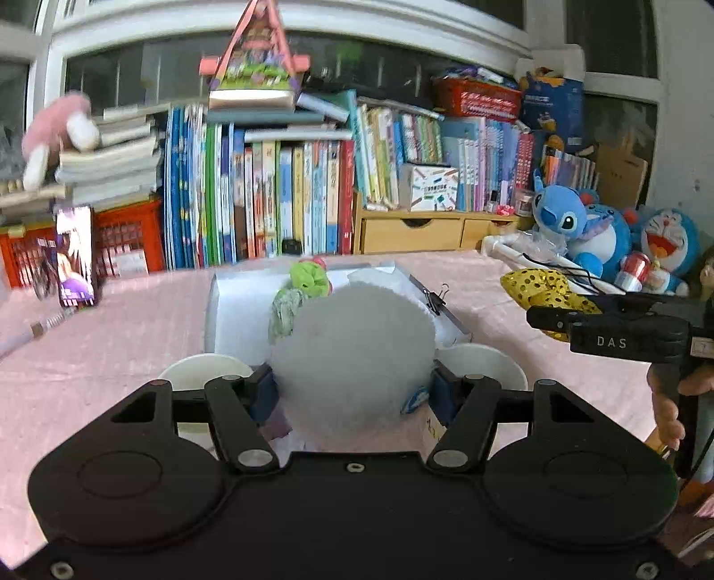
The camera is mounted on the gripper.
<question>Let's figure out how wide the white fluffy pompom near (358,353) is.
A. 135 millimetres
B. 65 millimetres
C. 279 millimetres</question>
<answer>B. 65 millimetres</answer>
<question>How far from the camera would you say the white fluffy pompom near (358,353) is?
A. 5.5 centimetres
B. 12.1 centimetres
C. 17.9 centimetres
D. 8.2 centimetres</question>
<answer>B. 12.1 centimetres</answer>
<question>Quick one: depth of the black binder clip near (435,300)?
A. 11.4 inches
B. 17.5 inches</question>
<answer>B. 17.5 inches</answer>
